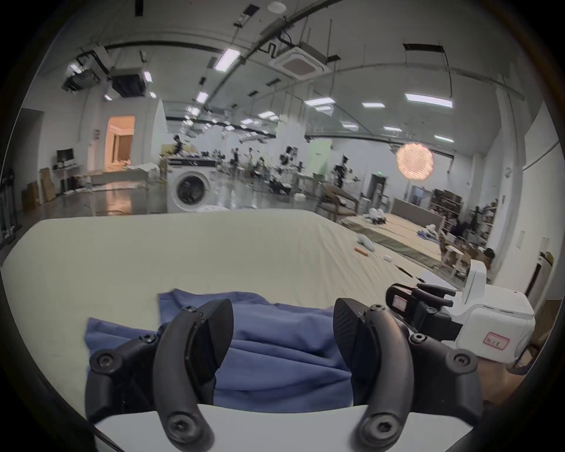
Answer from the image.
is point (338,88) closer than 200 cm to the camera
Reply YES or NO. NO
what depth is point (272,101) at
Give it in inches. The camera is separated from point (272,101) by 270.4 in.
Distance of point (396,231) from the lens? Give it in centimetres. From the lens, point (396,231) is about 173.4 cm away.
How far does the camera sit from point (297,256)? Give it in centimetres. From the lens, point (297,256) is about 59.2 cm away.
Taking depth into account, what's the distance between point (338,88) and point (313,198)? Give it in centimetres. As the crow flies, point (338,88) to point (313,198) is 549.7 cm.
